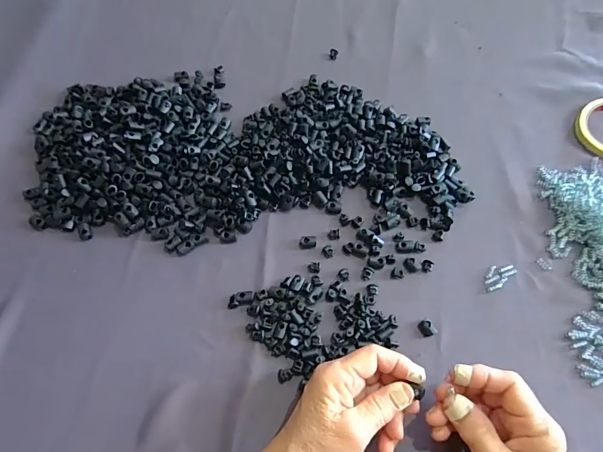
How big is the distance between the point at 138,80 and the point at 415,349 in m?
0.402

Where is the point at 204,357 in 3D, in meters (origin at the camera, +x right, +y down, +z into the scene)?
(-0.080, 0.110, 0.328)

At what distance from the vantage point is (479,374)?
0.890 feet

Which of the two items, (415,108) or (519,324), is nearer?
(519,324)

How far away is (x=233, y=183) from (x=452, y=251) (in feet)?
0.718

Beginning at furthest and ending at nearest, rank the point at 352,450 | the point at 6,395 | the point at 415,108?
the point at 415,108 → the point at 6,395 → the point at 352,450

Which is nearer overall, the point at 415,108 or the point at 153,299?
the point at 153,299

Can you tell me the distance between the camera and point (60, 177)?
390mm

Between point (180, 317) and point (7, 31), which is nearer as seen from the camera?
point (180, 317)

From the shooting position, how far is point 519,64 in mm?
495

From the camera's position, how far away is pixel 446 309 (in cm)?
35.3

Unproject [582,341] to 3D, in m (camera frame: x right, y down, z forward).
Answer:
(0.245, 0.101, 0.339)

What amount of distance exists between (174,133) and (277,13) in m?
0.232

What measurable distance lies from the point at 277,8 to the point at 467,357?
0.470 metres

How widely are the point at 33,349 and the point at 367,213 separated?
0.316 metres

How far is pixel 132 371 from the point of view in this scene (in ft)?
1.061

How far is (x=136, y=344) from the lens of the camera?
33.5cm

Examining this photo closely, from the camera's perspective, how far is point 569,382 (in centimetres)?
32.7

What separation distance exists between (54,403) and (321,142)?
327 millimetres

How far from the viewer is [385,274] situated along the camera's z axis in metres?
0.362

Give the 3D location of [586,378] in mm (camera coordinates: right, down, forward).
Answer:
(240, 129, 326)

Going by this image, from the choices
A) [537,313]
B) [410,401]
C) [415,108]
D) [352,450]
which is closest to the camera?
[352,450]

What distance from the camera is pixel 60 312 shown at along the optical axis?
0.346 meters
